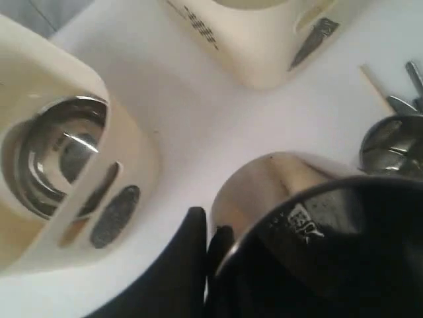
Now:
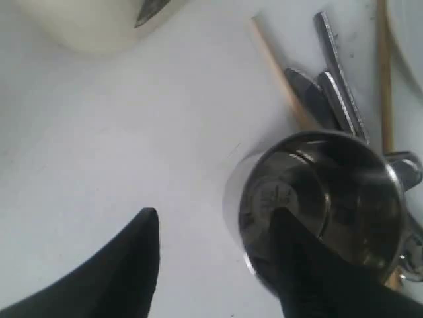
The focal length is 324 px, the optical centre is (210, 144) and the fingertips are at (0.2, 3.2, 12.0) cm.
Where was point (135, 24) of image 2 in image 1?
[287, 69]
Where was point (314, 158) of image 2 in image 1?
[407, 149]
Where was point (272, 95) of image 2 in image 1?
[377, 111]
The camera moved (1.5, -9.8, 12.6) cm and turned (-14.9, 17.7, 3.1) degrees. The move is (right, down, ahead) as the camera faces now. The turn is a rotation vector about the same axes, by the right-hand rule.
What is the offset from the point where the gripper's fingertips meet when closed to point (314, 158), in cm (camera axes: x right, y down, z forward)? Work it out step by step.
Match in image 1: (407, 149)
Lens distortion: small
Without the rotation = (407, 149) rotated by (14.9, -17.7, -3.1) degrees = (290, 60)
Disparity in y = 60 - 158 = -98 px
Pixels from centre = 60 - 144 = -84 px
Depth = (focal length * move down - pixels from centre * move ahead) / disparity = (324 * (-9.8) - (-84) * 12.6) / (-98) = (-3175.2 - (-1058.4)) / (-98) = -2116.8 / (-98) = 21.6 cm
Right of the camera = (x - centre x) * depth / focal length = (314 - 210) * 21.6 / 324 = 6.9 cm
Down from the camera = (y - centre y) * depth / focal length = (158 - 144) * 21.6 / 324 = 0.9 cm
From the fingertips = (right, down, depth) - fingertips = (6.9, 0.9, 21.6) - (0.2, 3.2, 12.0) = (6.7, -2.3, 9.6) cm
Would closing now pinch that exact spot? no
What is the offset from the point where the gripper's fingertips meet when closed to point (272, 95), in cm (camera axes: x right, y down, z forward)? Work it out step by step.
Match in image 1: (377, 111)
Lens distortion: small
Without the rotation = (377, 111) rotated by (14.9, -17.7, -3.1) degrees = (266, 23)
Disparity in y = 23 - 95 = -72 px
Pixels from centre = 23 - 144 = -121 px
Depth = (focal length * move down - pixels from centre * move ahead) / disparity = (324 * (-9.8) - (-121) * 12.6) / (-72) = (-3175.2 - (-1524.6)) / (-72) = -1650.6 / (-72) = 22.9 cm
Right of the camera = (x - centre x) * depth / focal length = (272 - 210) * 22.9 / 324 = 4.4 cm
Down from the camera = (y - centre y) * depth / focal length = (95 - 144) * 22.9 / 324 = -3.5 cm
From the fingertips = (right, down, depth) - fingertips = (4.4, -3.5, 22.9) - (0.2, 3.2, 12.0) = (4.2, -6.7, 10.9) cm
Would closing now pinch that exact spot? no
